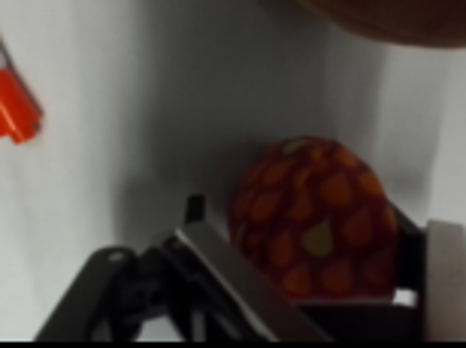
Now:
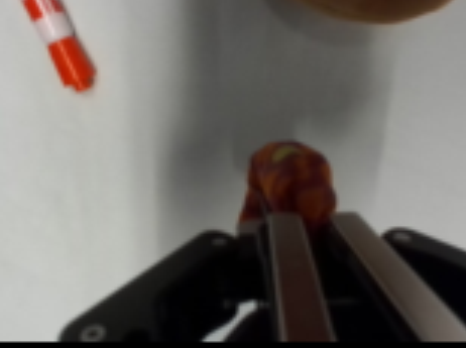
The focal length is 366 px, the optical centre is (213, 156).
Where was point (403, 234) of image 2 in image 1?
on the gripper
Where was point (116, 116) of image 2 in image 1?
[73, 171]
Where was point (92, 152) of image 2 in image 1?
[42, 219]
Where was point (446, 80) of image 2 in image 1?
out of view
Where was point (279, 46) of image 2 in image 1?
[289, 75]
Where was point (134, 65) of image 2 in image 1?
[95, 104]
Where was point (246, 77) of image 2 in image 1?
[246, 116]
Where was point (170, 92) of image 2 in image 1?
[145, 138]
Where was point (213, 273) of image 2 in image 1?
on the gripper
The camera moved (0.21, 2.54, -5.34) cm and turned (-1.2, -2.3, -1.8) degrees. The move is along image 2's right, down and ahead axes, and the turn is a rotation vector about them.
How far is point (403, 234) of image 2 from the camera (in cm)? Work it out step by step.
Match in image 1: it moves with the camera, so can't triangulate
Depth ≈ 10.8 cm
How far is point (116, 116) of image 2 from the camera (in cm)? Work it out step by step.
Match in image 1: (73, 171)
Lens distortion: small
With the camera's turn undone = (73, 171) rotated by (1.2, 2.3, 1.8) degrees = (89, 159)
Parallax in y = 159 - 116 = 43 px
Pixels from centre = 159 - 156 = 3 px
Depth = (focal length * move down - pixels from centre * move ahead) / parallax = (366 * 2.54 - 3 * (-5.34)) / 43 = (929.64 - (-16.02)) / 43 = 945.66 / 43 = 22.0 cm
